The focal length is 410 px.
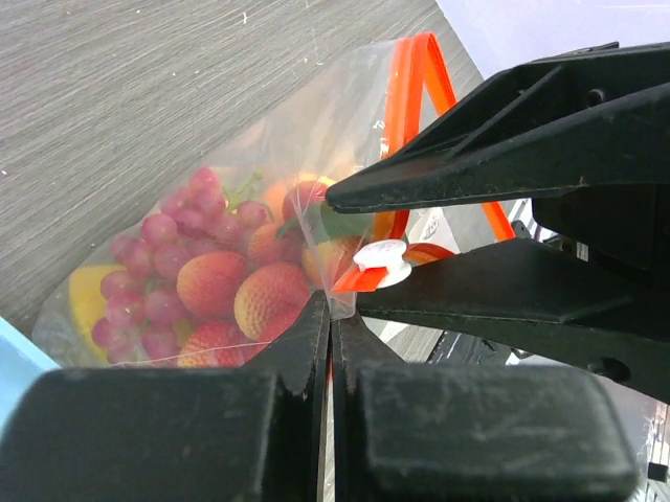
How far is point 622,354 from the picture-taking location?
4.10 inches

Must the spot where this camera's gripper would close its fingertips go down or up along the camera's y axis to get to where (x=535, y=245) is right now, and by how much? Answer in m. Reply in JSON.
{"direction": "up", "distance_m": 0.020}

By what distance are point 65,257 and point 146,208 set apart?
66mm

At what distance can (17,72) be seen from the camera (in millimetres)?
285

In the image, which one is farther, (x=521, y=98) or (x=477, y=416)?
(x=521, y=98)

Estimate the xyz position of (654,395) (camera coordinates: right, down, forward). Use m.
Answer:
(0.082, 0.037, 0.104)

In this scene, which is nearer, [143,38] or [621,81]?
[621,81]

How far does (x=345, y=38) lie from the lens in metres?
0.480

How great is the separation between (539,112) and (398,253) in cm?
5.9

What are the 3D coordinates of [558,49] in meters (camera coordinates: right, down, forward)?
(0.333, -0.303, 0.605)

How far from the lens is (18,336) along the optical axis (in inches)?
9.89

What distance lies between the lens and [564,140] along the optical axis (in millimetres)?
90

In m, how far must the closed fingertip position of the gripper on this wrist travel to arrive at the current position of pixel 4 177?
0.258

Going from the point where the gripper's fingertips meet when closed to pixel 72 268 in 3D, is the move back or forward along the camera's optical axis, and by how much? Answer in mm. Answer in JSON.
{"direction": "forward", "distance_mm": 133}

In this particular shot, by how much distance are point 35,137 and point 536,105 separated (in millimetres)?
318

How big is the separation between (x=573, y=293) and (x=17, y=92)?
0.356m

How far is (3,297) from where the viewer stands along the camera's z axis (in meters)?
0.258

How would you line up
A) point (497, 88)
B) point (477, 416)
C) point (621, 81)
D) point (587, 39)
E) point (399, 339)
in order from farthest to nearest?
point (587, 39)
point (399, 339)
point (497, 88)
point (621, 81)
point (477, 416)

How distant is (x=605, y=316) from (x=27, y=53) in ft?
1.248

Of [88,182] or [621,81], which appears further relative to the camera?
[88,182]

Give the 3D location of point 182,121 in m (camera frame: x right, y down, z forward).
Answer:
(-0.130, -0.112, 0.348)

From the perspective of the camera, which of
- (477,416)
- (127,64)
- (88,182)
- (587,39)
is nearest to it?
(477,416)

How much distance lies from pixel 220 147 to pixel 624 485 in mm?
372

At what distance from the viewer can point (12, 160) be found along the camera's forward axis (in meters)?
0.274

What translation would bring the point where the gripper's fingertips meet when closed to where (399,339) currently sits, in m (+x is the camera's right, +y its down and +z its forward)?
(0.071, 0.075, 0.289)

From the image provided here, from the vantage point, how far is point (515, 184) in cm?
10.0

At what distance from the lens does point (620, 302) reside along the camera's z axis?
0.362 ft
